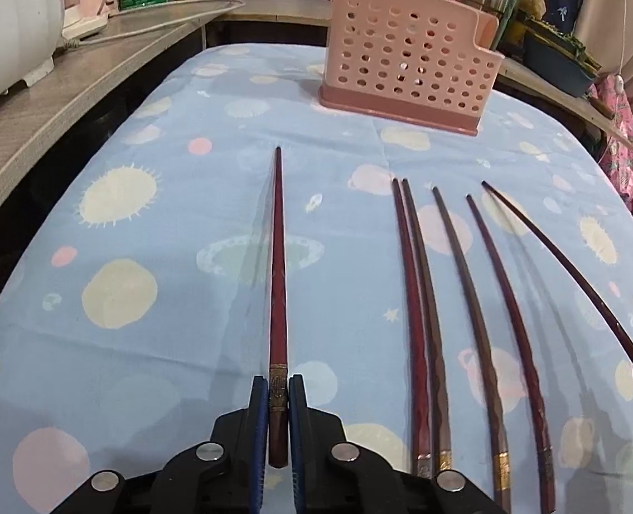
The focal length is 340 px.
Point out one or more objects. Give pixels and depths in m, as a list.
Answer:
- pink basket [409, 72]: 0.301 m
- counter [175, 246]: 0.197 m

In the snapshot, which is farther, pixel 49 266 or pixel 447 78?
pixel 447 78

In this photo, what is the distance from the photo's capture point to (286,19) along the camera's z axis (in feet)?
1.778

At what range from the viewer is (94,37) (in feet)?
1.150

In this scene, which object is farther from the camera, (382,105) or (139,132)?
(382,105)

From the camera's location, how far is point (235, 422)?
84 millimetres

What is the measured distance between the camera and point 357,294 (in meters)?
0.192

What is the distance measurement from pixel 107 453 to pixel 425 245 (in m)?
0.222

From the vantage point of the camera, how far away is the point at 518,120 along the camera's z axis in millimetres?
433

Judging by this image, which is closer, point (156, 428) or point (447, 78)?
point (156, 428)

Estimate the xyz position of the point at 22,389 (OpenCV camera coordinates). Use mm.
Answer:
(-157, 68, 123)

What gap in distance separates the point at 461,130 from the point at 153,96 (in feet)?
1.142

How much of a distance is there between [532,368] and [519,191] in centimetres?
19.0

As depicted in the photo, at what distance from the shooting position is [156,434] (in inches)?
5.04

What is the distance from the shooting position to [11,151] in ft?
0.510

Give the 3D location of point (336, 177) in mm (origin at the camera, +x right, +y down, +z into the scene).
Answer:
(16, -61, 257)

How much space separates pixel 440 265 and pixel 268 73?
12.62 inches

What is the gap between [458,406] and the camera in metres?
0.156
